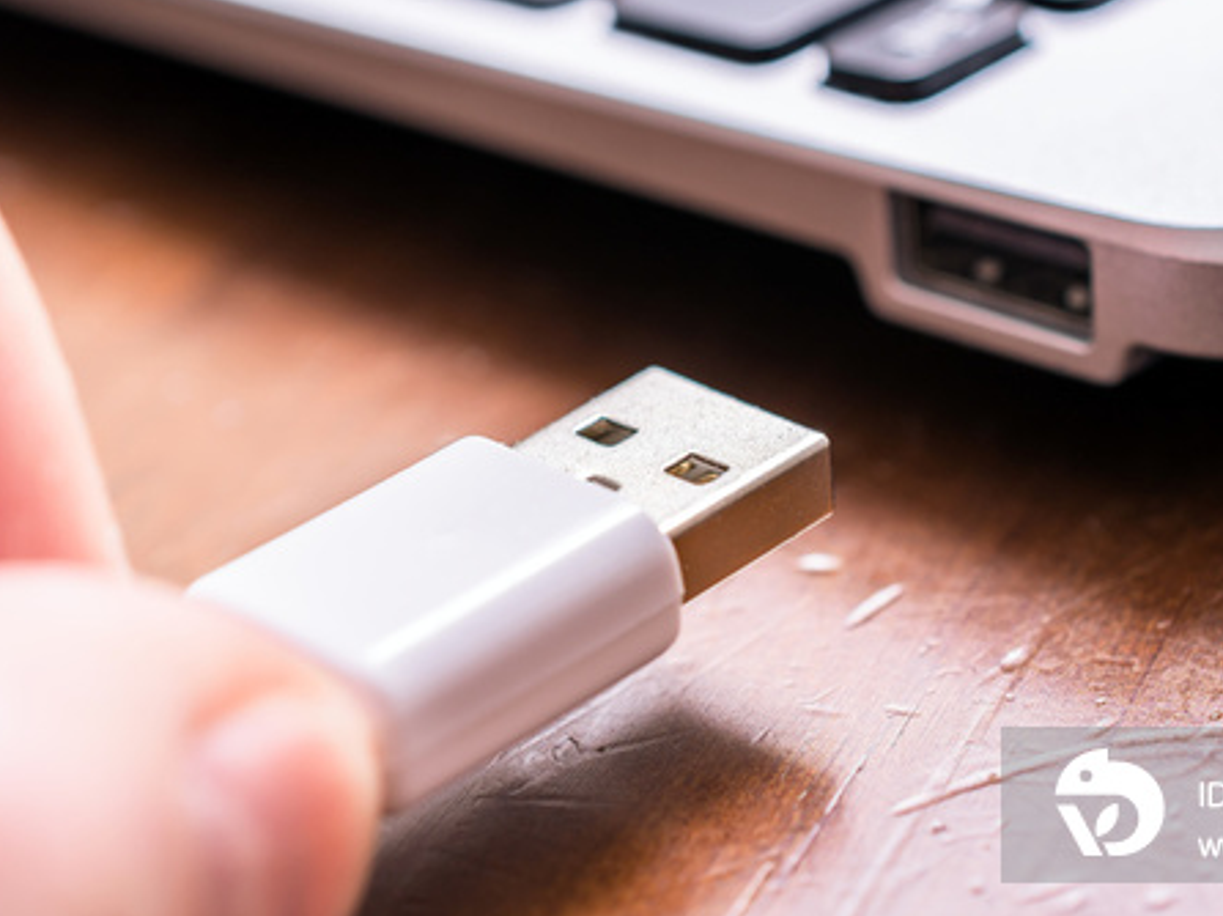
The real width of the white usb connector is roughly 0.014m.
In this photo, of the white usb connector and the usb port, the more distant one is the usb port.
The actual length of the usb port is close to 0.012m.
